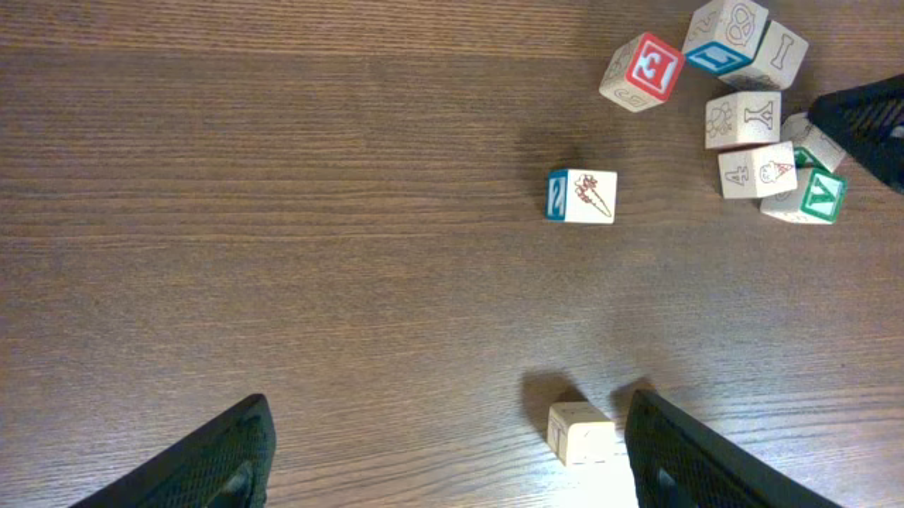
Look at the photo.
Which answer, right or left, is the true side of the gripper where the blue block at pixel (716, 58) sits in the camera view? Right
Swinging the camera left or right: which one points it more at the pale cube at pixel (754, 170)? Right
